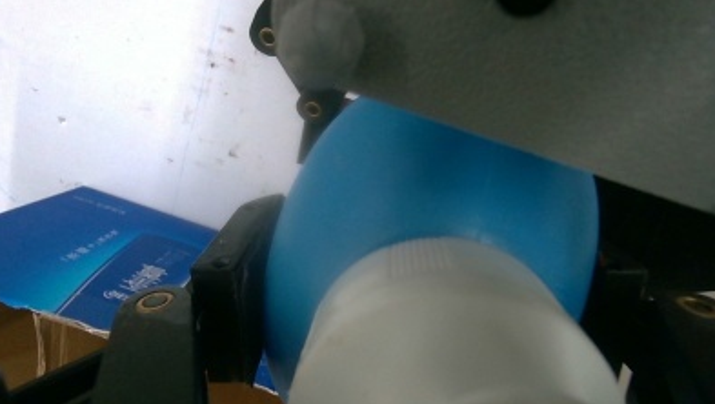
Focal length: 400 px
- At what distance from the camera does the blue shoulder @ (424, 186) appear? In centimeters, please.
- approx. 6.9 cm
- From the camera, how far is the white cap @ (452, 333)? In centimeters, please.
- approx. 4.8 cm
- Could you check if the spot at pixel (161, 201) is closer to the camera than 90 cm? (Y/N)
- Y
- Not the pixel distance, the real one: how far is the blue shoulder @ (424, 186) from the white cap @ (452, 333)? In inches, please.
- approx. 1.1 in
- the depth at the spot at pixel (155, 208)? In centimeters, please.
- approx. 37.0 cm
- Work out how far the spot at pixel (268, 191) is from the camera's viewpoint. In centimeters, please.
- approx. 36.2 cm
